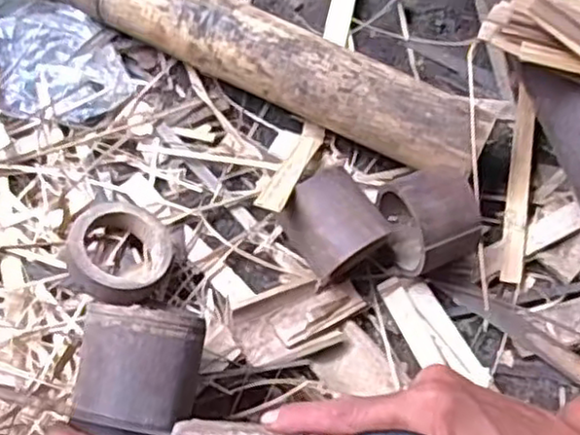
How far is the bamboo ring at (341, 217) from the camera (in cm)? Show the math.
Edge pixels: (299, 183), (360, 262)
Real size ≈ 8.7 cm
Size in the image = sqrt((360 - 299)^2 + (262 - 183)^2) = 100 px
Focal length ≈ 700 px
Distance from the camera = focal length * real size / size in the image = 700 * 8.7 / 100 = 60.9 cm
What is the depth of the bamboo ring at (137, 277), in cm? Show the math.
Edge pixels: (64, 253), (174, 253)
Real size ≈ 9.5 cm
Size in the image = 174 - 64 = 110 px
Distance from the camera = focal length * real size / size in the image = 700 * 9.5 / 110 = 60.5 cm
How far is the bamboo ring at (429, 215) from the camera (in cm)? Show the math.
Edge pixels: (414, 171), (447, 264)
Real size ≈ 8.6 cm
Size in the image = sqrt((447 - 414)^2 + (264 - 171)^2) = 99 px
Distance from the camera = focal length * real size / size in the image = 700 * 8.6 / 99 = 60.8 cm
